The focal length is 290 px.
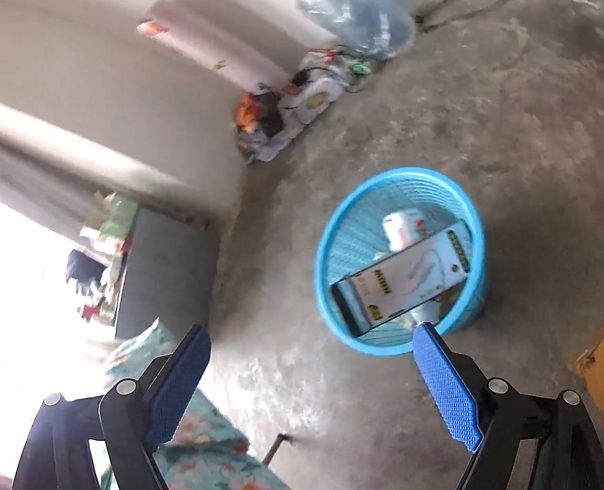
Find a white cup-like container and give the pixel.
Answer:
(403,226)

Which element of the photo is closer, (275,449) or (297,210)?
(275,449)

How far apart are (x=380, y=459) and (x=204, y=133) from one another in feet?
4.47

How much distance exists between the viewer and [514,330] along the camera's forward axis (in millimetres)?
356

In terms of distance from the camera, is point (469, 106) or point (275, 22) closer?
point (469, 106)

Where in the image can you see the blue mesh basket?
[329,245]

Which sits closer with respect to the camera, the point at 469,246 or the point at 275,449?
the point at 469,246

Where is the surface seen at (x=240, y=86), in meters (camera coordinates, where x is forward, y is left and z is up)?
(1.042, 0.261, 0.662)

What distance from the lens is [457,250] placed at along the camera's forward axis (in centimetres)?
29.6

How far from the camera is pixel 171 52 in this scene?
3.494 ft

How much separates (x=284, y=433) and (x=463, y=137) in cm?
85.2

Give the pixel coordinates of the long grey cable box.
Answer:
(403, 283)

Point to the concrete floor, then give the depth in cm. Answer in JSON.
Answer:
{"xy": [515, 101], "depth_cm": 44.5}

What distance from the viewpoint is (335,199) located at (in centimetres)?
78.3

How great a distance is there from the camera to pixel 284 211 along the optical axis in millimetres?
959

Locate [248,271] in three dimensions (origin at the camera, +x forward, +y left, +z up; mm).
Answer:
(1018, 195, -96)

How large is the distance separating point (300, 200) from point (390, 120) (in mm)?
378

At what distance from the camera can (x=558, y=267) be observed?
0.33 m

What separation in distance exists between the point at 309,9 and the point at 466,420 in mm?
1043

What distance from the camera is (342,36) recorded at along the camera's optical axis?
797 mm

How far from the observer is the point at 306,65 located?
976mm
